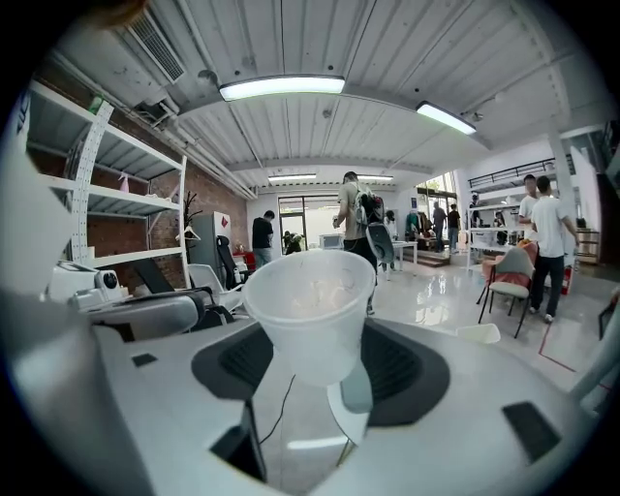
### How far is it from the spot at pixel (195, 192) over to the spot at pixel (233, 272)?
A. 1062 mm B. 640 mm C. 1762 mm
C.

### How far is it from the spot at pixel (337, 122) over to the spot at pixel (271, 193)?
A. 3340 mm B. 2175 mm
A.

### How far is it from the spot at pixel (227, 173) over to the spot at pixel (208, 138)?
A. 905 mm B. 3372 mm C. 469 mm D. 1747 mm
A.

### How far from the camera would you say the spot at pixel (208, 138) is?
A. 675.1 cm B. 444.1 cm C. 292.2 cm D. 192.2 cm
D.

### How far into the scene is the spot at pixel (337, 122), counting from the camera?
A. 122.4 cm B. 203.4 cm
B.

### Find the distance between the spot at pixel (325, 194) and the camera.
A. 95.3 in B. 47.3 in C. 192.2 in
C.

